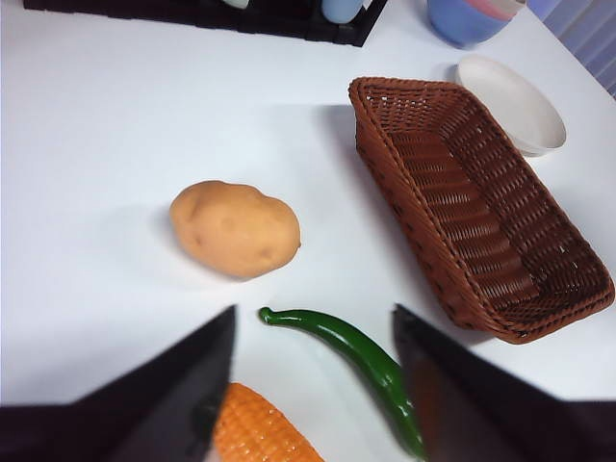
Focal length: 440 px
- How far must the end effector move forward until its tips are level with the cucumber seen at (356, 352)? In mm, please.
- Roughly 150 millimeters.
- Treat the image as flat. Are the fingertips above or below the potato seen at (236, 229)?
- In the image, the fingertips are below the potato seen at (236, 229).
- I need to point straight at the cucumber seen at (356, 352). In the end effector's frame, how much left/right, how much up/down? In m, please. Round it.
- It's 0.03 meters to the right and 0.12 meters down in the gripper's frame.
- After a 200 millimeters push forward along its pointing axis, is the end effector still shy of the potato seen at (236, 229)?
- Nope
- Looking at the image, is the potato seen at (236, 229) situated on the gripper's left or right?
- Left, as far as I can tell.
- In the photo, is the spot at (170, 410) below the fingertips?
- Yep.
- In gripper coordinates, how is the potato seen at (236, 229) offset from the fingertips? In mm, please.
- In the end effector's own frame, reaching the potato seen at (236, 229) takes a move of 52 millimeters to the left, 27 millimeters down and 153 millimeters forward.
